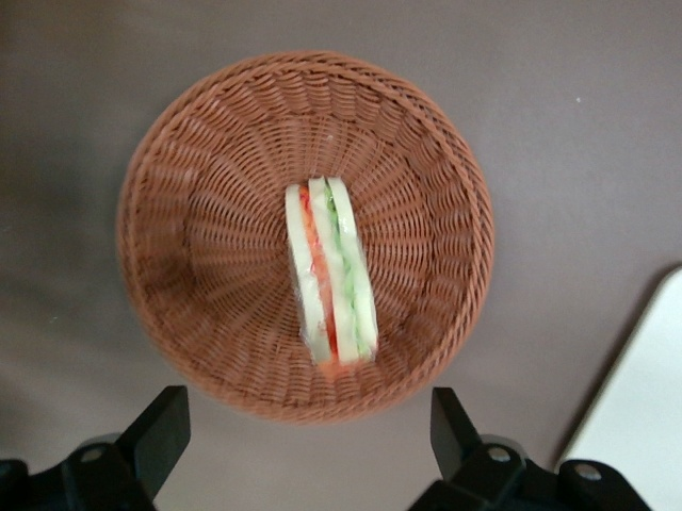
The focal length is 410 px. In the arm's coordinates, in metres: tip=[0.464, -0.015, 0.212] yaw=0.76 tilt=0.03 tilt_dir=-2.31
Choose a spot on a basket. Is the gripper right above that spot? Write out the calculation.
Basket: at (203, 160)
Spot straight below the gripper: (329, 315)
Offset right in the picture ≈ -0.107 m
Offset up in the picture ≈ 0.106 m
Picture right, in the arm's axes = (cos(yaw), sin(yaw)) = (cos(0.76), sin(0.76)) = (0.725, 0.689)
Picture up, in the arm's axes = (-sin(yaw), cos(yaw)) = (-0.689, 0.725)
Move = offset right × picture right + offset up × picture up = -0.107 × (0.725, 0.689) + 0.106 × (-0.689, 0.725) = (-0.151, 0.003) m
New position = tip + move = (0.464, -0.015) + (-0.151, 0.003) = (0.313, -0.012) m
Distance to move = √((-0.151)² + 0.003²) = 0.151 m
Lined up (within 0.02 m)? 0.151 ≥ 0.02, so no
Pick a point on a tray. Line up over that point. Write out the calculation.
Tray: at (638, 425)
Spot straight below the gripper: (329, 315)
Offset right in the picture ≈ 0.287 m
Offset up in the picture ≈ -0.146 m
Picture right, in the arm's axes = (cos(yaw), sin(yaw)) = (cos(0.76), sin(0.76)) = (0.725, 0.689)
Picture up, in the arm's axes = (-sin(yaw), cos(yaw)) = (-0.689, 0.725)
Move = offset right × picture right + offset up × picture up = 0.287 × (0.725, 0.689) + (-0.146) × (-0.689, 0.725) = (0.309, 0.092) m
New position = tip + move = (0.464, -0.015) + (0.309, 0.092) = (0.773, 0.077) m
Distance to move = √(0.309² + 0.092²) = 0.322 m
Lined up before the move (within 0.02 m)? 0.322 ≥ 0.02, so no
